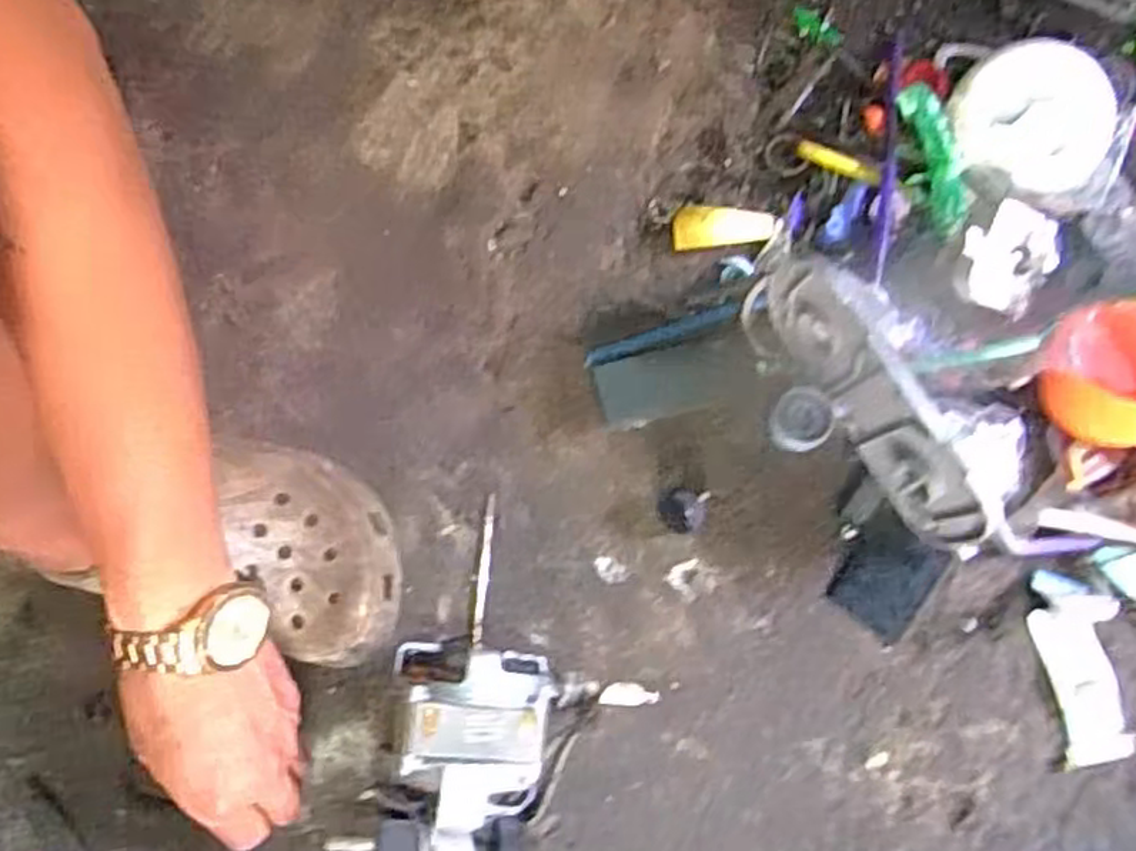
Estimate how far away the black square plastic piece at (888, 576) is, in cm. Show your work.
Endpoints: (915, 536), (853, 620)
True size: about 6.3 cm
Size in the image = sqrt((915 - 853)^2 + (620 - 536)^2) = 104 px
Focal length: about 920 px
Distance from the camera = focal length * true size / size in the image = 920 * 6.3 / 104 = 55.7 cm
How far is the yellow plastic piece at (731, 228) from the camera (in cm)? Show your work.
Endpoints: (671, 230), (777, 221)
True size: about 6.9 cm
Size in the image = sqrt((777 - 671)^2 + (230 - 221)^2) = 106 px
Distance from the camera = focal length * true size / size in the image = 920 * 6.9 / 106 = 59.9 cm
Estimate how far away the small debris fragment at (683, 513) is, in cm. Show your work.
Endpoints: (657, 510), (707, 510)
True size: about 3.0 cm
Size in the image = 707 - 657 = 50 px
Distance from the camera = focal length * true size / size in the image = 920 * 3.0 / 50 = 55.2 cm
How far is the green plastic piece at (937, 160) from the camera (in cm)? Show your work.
Endpoints: (915, 82), (956, 233)
True size: about 9.8 cm
Size in the image = sqrt((956 - 915)^2 + (233 - 82)^2) = 156 px
Distance from the camera = focal length * true size / size in the image = 920 * 9.8 / 156 = 57.8 cm
